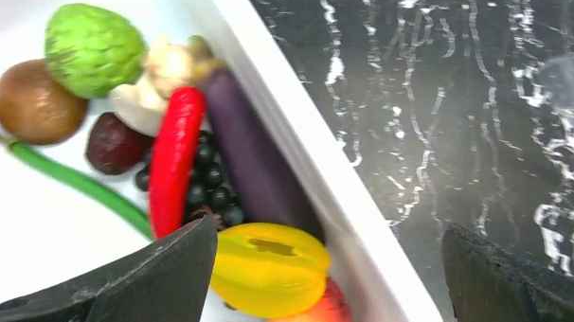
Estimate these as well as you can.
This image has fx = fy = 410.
[request] Distance of the green round fruit at pixel [96, 46] from the gripper fingertips?
[reply] 260 mm
[request] What's the lateral misalignment of the chili at pixel [176, 138] relative to the jaws?
[reply] left: 113 mm
[request] What is the current distance between the fingertips and the purple eggplant at pixel [274, 201]?
[reply] 168 mm
[request] How far does the arm still need to advance before the fingertips are even with the chili at pixel [176, 138]?
[reply] 134 mm
